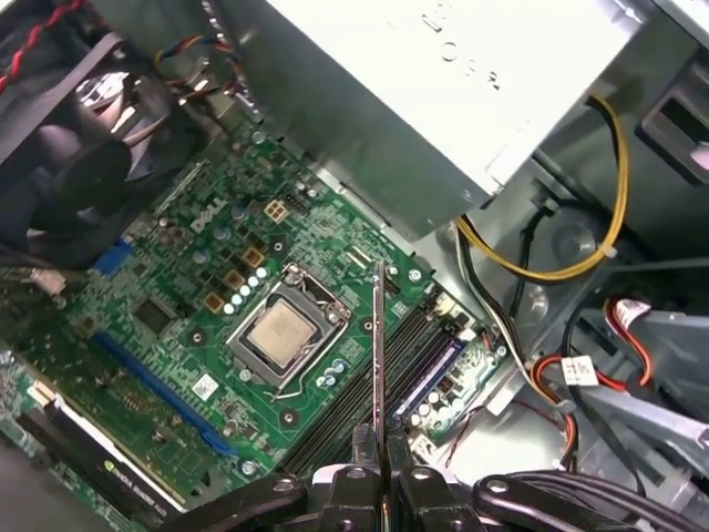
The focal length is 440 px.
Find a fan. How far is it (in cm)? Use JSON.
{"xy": [86, 161], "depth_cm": 16.5}
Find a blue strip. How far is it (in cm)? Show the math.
Pixel: (102, 337)
Edge pixels: (96, 332), (232, 456)
Span in pixels = √((232 - 96)² + (456 - 332)²) = 184 px
Actual span ≈ 11.1 cm
Depth = focal length × actual span / span in pixels = 440 × 11.1 / 184 = 26.5 cm
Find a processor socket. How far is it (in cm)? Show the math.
Pixel: (299, 320)
Edge pixels: (255, 372), (324, 287)
Span in pixels = √((324 - 255)² + (372 - 287)²) = 109 px
Actual span ≈ 6.7 cm
Depth = focal length × actual span / span in pixels = 440 × 6.7 / 109 = 27.0 cm
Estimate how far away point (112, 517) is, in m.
0.265
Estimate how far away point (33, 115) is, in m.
0.131
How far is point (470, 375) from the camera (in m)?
0.277
